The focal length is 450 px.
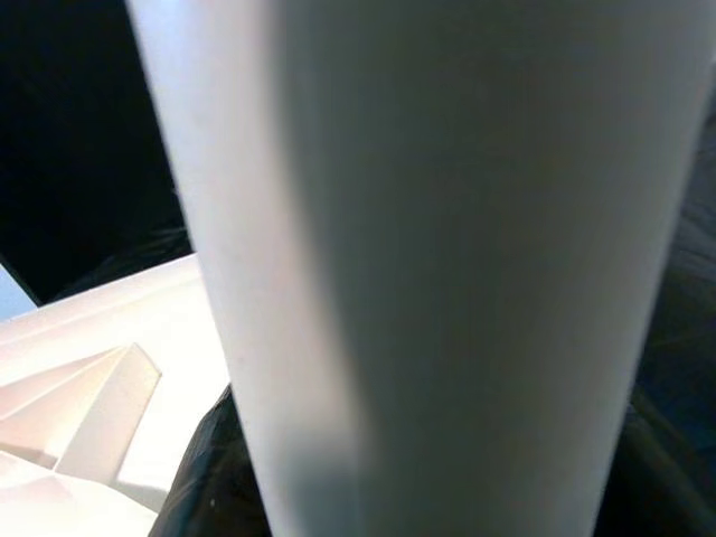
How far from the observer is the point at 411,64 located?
39 mm

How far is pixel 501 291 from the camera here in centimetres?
4.7

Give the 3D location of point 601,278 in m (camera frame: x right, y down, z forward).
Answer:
(0.027, 0.002, 0.050)

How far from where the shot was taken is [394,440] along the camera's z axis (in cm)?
5.4

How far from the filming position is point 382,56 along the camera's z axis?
1.51 inches

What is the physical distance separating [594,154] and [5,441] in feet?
0.989

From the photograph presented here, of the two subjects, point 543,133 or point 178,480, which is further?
point 178,480

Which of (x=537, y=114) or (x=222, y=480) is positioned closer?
(x=537, y=114)

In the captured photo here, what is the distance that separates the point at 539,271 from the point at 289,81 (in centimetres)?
3.1

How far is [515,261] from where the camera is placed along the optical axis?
46 mm

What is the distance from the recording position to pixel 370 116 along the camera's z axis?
40mm

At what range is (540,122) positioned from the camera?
0.136 feet

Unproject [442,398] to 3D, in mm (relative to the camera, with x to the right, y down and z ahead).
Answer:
(10, 16, 52)

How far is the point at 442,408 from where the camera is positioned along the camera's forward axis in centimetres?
5.3

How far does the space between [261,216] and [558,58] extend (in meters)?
0.031

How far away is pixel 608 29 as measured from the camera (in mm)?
39

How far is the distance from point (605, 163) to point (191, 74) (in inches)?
1.64

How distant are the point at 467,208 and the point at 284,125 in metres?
0.019

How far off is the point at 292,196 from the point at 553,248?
0.089ft

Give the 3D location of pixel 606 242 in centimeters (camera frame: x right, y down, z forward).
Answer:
(2.7, -0.2, 4.9)
